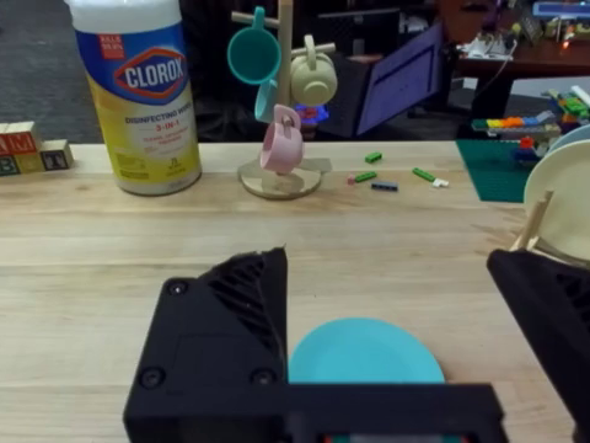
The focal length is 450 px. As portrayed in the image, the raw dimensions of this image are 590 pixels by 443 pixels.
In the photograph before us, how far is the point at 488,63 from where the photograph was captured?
1351 mm

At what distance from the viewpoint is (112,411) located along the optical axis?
1.037 ft

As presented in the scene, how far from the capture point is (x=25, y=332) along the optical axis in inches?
14.65

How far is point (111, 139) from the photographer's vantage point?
0.508 metres

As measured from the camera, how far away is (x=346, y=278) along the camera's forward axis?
16.85 inches

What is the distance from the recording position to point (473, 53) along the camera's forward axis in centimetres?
136.5

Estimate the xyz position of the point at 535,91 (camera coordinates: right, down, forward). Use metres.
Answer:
(1.609, -0.868, 3.034)

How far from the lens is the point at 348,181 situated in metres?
0.573

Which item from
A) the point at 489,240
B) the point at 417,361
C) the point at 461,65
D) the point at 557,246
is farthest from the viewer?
the point at 461,65

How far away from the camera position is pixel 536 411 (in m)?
0.319

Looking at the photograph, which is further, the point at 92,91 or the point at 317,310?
the point at 92,91

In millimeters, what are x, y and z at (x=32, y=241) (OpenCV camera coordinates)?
(-279, 22, 471)

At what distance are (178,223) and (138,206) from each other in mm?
67

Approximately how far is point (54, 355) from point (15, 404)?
0.045 metres

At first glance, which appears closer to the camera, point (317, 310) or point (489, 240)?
point (317, 310)

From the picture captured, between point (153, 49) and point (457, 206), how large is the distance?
377 millimetres

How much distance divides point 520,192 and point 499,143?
0.438 ft
